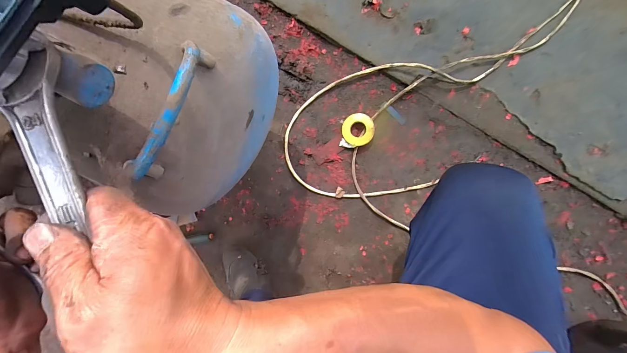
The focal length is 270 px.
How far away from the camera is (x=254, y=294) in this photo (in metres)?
0.61

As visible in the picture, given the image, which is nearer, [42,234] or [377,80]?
[42,234]

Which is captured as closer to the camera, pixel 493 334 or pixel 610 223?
pixel 493 334

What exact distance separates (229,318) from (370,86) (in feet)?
1.92

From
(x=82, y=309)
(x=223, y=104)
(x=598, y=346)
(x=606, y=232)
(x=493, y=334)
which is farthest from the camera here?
(x=606, y=232)

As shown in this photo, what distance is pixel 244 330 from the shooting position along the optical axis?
15.5 cm

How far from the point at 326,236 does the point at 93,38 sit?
54.4cm

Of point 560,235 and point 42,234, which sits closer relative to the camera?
point 42,234

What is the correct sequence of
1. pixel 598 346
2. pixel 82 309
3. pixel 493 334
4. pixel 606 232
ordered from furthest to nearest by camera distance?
pixel 606 232, pixel 598 346, pixel 493 334, pixel 82 309

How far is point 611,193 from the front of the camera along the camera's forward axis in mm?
583

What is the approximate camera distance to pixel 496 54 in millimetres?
593

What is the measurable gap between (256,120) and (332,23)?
0.39 m

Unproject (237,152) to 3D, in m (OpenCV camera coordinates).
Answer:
(-0.103, -0.033, 0.368)

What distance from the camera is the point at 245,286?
621mm

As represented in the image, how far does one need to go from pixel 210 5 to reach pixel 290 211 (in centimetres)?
46.3

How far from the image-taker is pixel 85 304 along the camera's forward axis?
0.396 feet

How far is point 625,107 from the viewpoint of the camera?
0.68 meters

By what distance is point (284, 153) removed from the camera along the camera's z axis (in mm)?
654

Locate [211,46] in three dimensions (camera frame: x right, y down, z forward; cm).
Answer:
(-10.3, -13.2, 27.6)

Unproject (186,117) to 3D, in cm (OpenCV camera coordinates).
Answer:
(-12.7, -5.9, 27.0)

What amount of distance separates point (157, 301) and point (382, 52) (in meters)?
0.64

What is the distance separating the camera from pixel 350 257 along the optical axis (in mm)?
654

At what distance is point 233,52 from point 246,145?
0.12 meters
